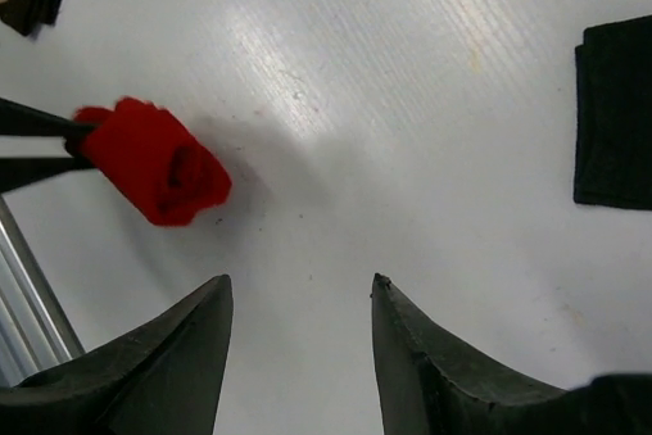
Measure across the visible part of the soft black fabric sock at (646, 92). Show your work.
Physical size: about 8.7 cm
Edges: (646, 18), (646, 208)
Apparent size = 208 - 18 = 190 px
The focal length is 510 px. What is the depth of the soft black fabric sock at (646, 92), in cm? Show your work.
Distance from the camera = focal length * physical size / apparent size = 510 * 8.7 / 190 = 23.4 cm
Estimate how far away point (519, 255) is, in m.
0.270
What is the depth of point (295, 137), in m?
0.318
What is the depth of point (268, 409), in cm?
34.9
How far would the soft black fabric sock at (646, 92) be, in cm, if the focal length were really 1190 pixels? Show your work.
Distance from the camera = focal length * physical size / apparent size = 1190 * 8.7 / 190 = 54.5 cm
